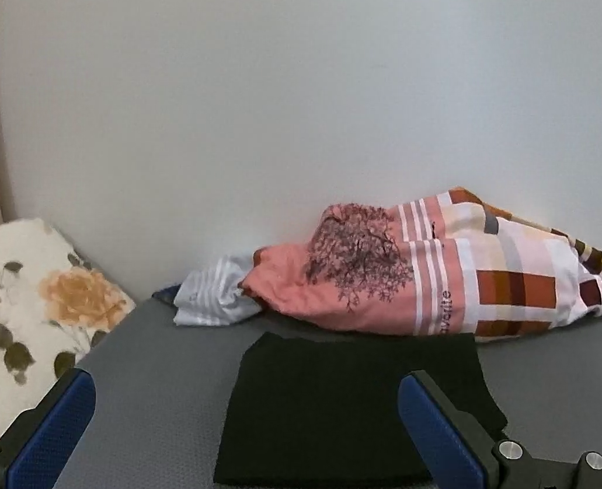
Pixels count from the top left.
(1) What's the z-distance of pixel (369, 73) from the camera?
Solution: 59.7 cm
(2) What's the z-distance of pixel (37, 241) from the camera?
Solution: 60.1 cm
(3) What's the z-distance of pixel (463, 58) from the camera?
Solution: 56.9 cm
